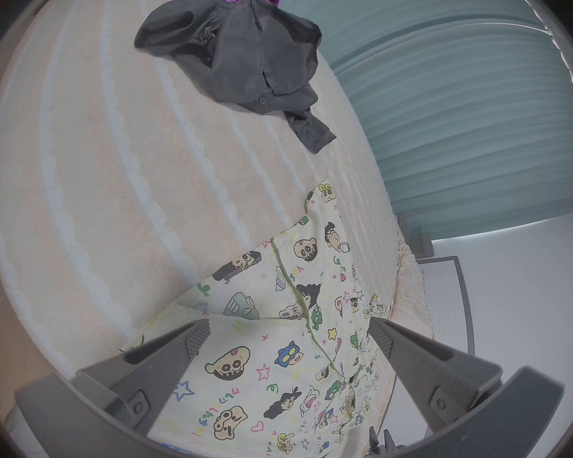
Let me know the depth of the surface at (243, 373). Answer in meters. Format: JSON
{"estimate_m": 0.151}
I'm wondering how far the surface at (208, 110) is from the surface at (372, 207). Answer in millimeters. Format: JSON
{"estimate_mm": 671}
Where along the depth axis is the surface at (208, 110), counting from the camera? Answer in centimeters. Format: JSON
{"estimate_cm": 19.5}
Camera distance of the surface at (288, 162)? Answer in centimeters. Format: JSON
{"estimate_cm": 29.6}
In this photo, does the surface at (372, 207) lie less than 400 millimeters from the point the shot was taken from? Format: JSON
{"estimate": false}
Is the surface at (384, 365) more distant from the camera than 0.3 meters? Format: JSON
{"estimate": true}
